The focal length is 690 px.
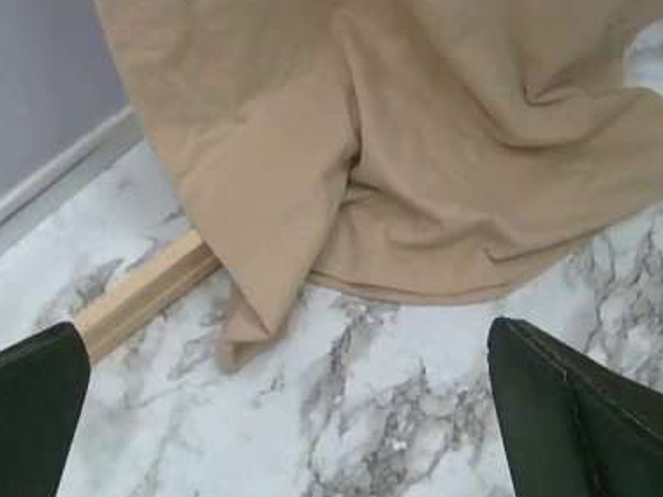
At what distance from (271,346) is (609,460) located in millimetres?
376

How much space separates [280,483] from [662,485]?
1.183 feet

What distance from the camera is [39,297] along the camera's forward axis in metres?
0.478

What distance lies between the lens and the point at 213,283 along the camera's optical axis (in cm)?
48.3

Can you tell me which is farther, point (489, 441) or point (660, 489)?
point (489, 441)

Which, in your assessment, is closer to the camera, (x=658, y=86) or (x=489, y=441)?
(x=489, y=441)

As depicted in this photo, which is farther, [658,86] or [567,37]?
[658,86]

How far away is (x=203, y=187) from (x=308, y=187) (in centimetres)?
7.1

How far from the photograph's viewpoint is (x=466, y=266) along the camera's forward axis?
0.482m

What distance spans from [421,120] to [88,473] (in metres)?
0.330

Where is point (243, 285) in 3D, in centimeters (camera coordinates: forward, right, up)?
(43.1, -5.5, -2.3)

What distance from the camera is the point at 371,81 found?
51.1cm

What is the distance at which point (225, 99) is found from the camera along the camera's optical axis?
1.547 feet

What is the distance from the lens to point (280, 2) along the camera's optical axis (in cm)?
47.6

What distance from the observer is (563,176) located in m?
0.523

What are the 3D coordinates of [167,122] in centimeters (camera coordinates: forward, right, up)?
(45.4, -10.8, 8.4)

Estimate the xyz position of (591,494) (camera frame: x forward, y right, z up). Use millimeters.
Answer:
(97, 36, -35)

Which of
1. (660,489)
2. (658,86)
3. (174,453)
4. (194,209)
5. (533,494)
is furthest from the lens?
(658,86)

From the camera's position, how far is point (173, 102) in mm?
451

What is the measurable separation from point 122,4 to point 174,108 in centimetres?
7.1

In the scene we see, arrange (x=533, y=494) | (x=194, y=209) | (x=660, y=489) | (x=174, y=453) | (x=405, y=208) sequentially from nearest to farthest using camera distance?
(x=660, y=489) → (x=533, y=494) → (x=174, y=453) → (x=194, y=209) → (x=405, y=208)

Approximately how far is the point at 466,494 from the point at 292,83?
300 millimetres

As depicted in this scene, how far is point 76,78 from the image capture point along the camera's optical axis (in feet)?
1.703
